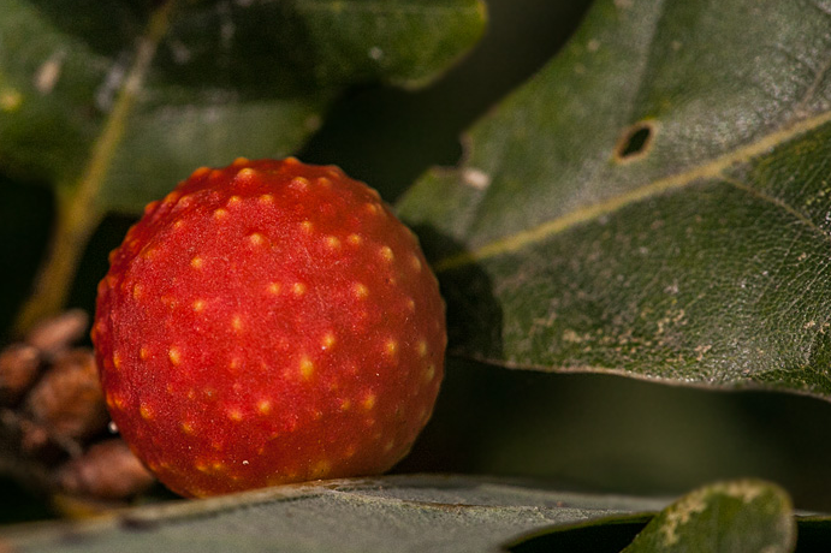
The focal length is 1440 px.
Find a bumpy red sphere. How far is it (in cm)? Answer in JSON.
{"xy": [268, 329], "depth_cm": 6.9}
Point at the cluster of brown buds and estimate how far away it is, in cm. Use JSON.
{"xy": [65, 411], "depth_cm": 8.2}
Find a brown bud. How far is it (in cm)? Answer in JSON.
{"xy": [105, 473], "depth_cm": 8.2}
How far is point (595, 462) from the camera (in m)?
0.10
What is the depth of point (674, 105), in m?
0.08
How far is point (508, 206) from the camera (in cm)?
8.5
